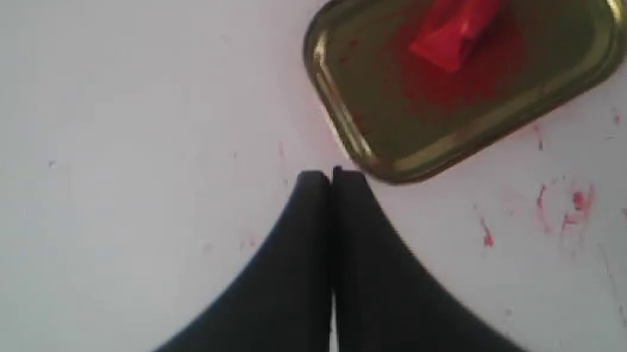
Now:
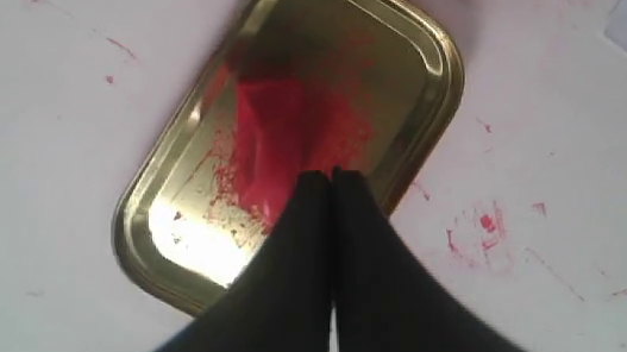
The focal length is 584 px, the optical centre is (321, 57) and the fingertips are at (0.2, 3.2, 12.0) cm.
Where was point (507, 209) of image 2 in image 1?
[599, 199]
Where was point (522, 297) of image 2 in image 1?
[575, 288]
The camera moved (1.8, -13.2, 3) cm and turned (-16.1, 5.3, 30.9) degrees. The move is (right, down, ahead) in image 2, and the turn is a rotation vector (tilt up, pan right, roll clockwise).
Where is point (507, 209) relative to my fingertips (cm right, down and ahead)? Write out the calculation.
In image 1: (599, 199)
Lens distortion: small
Without the rotation = (599, 199) rotated by (16.1, -5.3, -30.9) degrees = (528, -105)
Disparity in y = -105 - 209 = -314 px
Pixels from centre = -105 - 57 = -162 px
Depth = (focal length · move down - pixels from centre · move ahead) / disparity = (584 · (-13.2) - (-162) · 3) / (-314) = (-7708.8 - (-486)) / (-314) = -7222.8 / (-314) = 23.0 cm
Right of the camera = (x - centre x) · depth / focal length = (507 - 321) · 23.0 / 584 = 7.3 cm
Down from the camera = (y - centre y) · depth / focal length = (209 - 57) · 23.0 / 584 = 6.0 cm
From the fingertips = (right, down, depth) - fingertips = (7.3, 6.0, 23.0) - (0.2, 3.2, 12.0) = (7.1, 2.8, 11.0) cm
Is that point where the fingertips would close? no
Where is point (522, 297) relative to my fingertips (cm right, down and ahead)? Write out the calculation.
In image 1: (575, 288)
Lens distortion: small
Without the rotation = (575, 288) rotated by (16.1, -5.3, -30.9) degrees = (542, -19)
Disparity in y = -19 - 297 = -316 px
Pixels from centre = -19 - 57 = -76 px
Depth = (focal length · move down - pixels from centre · move ahead) / disparity = (584 · (-13.2) - (-76) · 3) / (-316) = (-7708.8 - (-228)) / (-316) = -7480.8 / (-316) = 23.7 cm
Right of the camera ≈ 8.1 cm
Down from the camera ≈ 9.6 cm
From the fingertips = (right, down, depth) - fingertips = (8.1, 9.6, 23.7) - (0.2, 3.2, 12.0) = (7.9, 6.4, 11.7) cm
Is that point where the fingertips would close? no
